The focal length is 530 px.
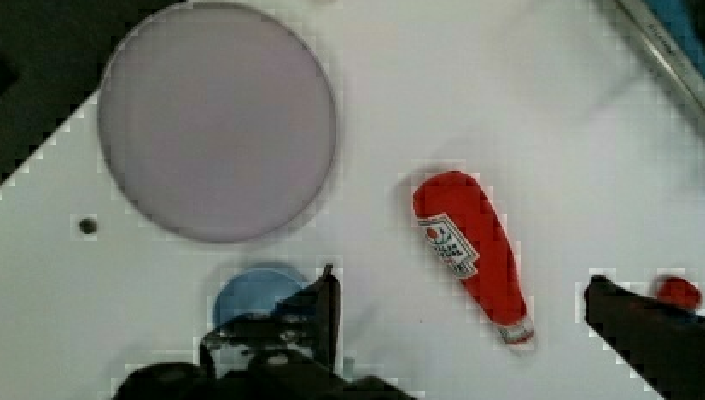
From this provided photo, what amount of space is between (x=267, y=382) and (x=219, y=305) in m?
0.487

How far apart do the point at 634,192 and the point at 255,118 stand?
411mm

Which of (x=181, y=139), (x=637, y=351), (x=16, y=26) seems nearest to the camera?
(x=637, y=351)

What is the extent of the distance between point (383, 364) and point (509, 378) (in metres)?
0.134

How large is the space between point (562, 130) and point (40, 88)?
1.294 m

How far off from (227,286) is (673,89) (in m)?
0.525

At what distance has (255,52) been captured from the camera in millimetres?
524

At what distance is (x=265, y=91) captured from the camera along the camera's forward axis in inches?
20.97

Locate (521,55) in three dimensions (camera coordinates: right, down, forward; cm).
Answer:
(18.2, -15.5, 56.6)

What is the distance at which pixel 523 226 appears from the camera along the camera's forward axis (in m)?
0.570

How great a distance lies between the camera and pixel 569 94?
57.2cm

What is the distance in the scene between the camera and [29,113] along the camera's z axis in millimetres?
1345

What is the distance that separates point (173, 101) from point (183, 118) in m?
0.019

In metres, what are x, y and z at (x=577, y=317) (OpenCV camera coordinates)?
(0.240, 0.125, 0.564)

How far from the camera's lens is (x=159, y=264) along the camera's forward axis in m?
0.565

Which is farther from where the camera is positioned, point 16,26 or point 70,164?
point 16,26

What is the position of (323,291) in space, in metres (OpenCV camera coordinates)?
(-0.008, 0.025, 0.143)

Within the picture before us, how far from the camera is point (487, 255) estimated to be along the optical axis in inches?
21.31

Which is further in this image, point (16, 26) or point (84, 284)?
point (16, 26)

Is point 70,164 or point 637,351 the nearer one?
point 637,351

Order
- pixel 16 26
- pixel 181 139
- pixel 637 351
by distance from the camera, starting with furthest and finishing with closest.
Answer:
1. pixel 16 26
2. pixel 181 139
3. pixel 637 351

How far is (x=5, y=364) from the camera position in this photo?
560mm

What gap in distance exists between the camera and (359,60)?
0.562m
